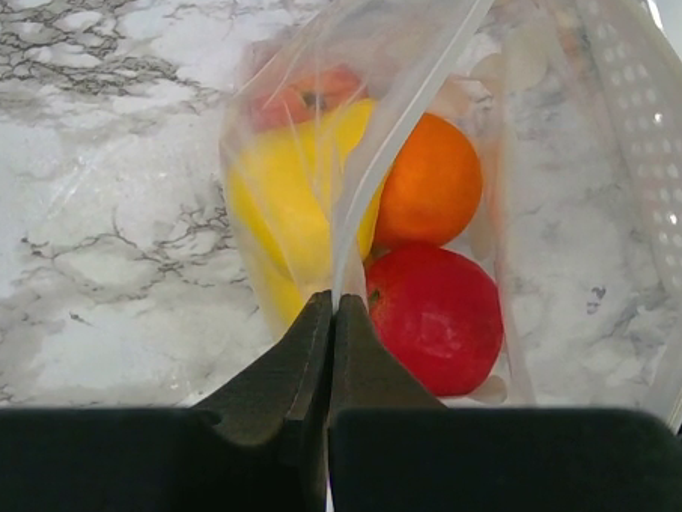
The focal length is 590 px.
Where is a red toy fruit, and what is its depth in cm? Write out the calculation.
Pixel: (435, 306)
Opposite edges: (383, 257), (491, 366)
Size in pixels = √((491 - 383)² + (366 - 257)²) = 153 px
Physical size ≈ 7.4 cm
Distance from the camera = focal length · physical size / size in pixels = 590 · 7.4 / 153 = 28.5 cm
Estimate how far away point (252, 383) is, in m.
0.088
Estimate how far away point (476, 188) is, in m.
0.309
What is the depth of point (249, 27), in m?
0.353
